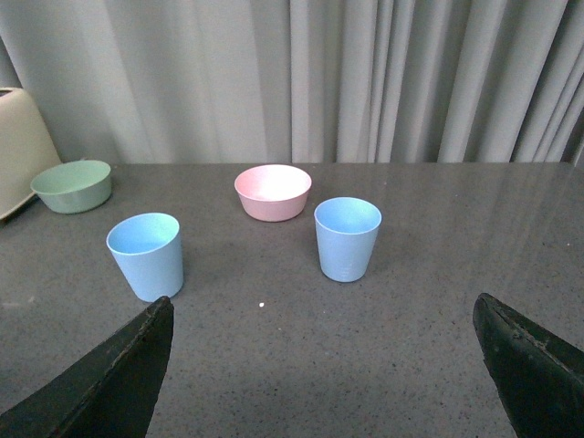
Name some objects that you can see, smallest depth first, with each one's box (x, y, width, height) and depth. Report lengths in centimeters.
- blue cup: [106, 213, 77, 89], 43.8 cm
- blue cup: [314, 197, 67, 85], 46.6 cm
- cream toaster: [0, 88, 61, 132], 62.1 cm
- pink bowl: [235, 164, 76, 58], 62.5 cm
- green bowl: [31, 160, 80, 54], 64.6 cm

